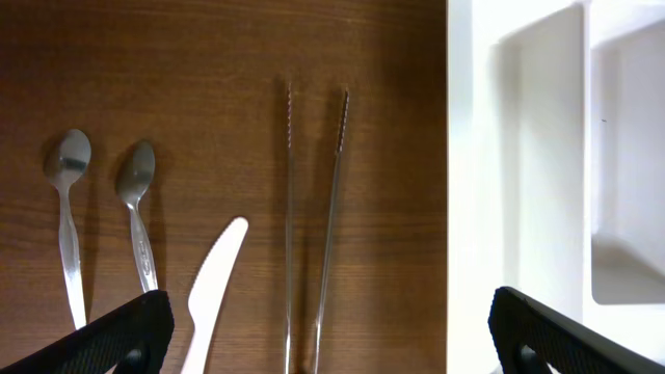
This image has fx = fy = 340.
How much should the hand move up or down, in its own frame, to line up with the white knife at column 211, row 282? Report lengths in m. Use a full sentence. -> The up/down move of the end effector in its own frame that lines it up with the white knife at column 211, row 282 is 0.092 metres down.
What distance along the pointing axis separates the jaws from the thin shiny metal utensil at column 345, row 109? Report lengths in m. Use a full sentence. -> Looking down the gripper's axis, the fingertips are behind the thin shiny metal utensil at column 345, row 109 by 0.177 metres.
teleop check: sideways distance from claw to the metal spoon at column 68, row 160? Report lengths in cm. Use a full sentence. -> The off-center distance of the metal spoon at column 68, row 160 from the gripper centerline is 18.2 centimetres left.
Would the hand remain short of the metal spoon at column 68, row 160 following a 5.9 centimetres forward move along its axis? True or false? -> True
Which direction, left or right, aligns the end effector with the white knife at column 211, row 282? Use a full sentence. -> Horizontally, the white knife at column 211, row 282 is offset from the gripper to the left.
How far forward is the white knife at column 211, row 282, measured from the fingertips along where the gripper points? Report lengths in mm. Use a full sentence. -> The forward distance from the fingertips along the gripper's pointing direction to the white knife at column 211, row 282 is 113 millimetres.
